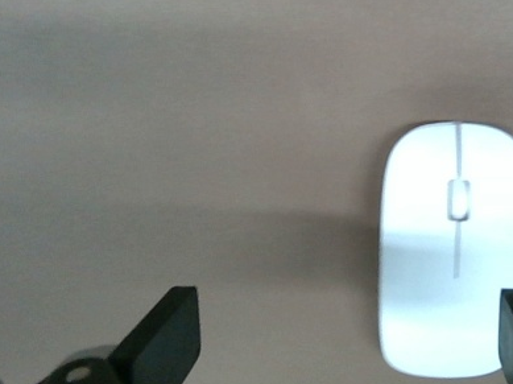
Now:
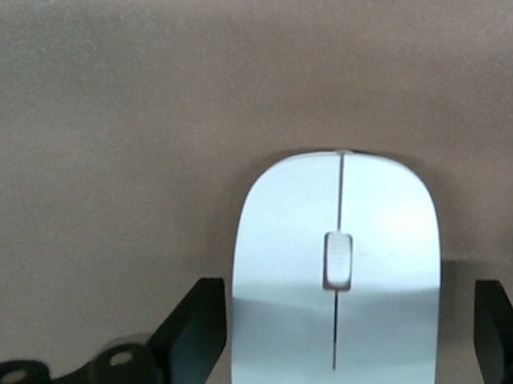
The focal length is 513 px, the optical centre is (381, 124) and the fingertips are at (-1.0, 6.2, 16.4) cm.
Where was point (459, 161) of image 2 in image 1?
out of view
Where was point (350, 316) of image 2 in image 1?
[467, 240]
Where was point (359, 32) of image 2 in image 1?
[466, 34]
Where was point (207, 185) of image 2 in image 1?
[355, 150]
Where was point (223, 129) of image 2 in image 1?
[365, 109]
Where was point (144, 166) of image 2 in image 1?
[302, 139]
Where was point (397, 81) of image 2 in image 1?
[495, 69]
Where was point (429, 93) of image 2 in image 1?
out of view
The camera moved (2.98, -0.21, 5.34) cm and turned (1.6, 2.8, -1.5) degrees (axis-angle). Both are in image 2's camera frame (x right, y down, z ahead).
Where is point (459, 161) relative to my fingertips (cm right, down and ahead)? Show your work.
Match in image 1: out of view, so can't triangulate
Depth by eye ≈ 15.3 cm
Right of the camera = (x - centre x) · depth / focal length = (459 - 381) · 15.3 / 513 = 2.3 cm
Down from the camera = (y - centre y) · depth / focal length = (161 - 124) · 15.3 / 513 = 1.1 cm
Offset = (right, down, depth) - fingertips = (2.3, 1.1, 15.3) - (-1.0, 6.2, 16.4) = (3.3, -5.1, -1.1) cm
Between the fingers? no
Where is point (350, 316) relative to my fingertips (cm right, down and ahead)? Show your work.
Match in image 1: (467, 240)
Lens distortion: small
With the camera's turn undone = (467, 240) rotated by (-1.6, -2.8, 1.5) degrees = (439, 256)
Disparity in x = 439 - 350 = 89 px
Pixels from centre = 439 - 381 = 58 px
Depth = (focal length · move right - pixels from centre · move ahead) / disparity = (513 · 2.98 - 58 · 5.34) / 89 = (1528.74 - 309.72) / 89 = 1219.02 / 89 = 13.7 cm
Right of the camera = (x - centre x) · depth / focal length = (350 - 381) · 13.7 / 513 = -0.8 cm
Down from the camera = (y - centre y) · depth / focal length = (316 - 124) · 13.7 / 513 = 5.1 cm
Offset = (right, down, depth) - fingertips = (-0.8, 5.1, 13.7) - (-1.0, 6.2, 16.4) = (0.2, -1.1, -2.7) cm
Between the fingers? maybe
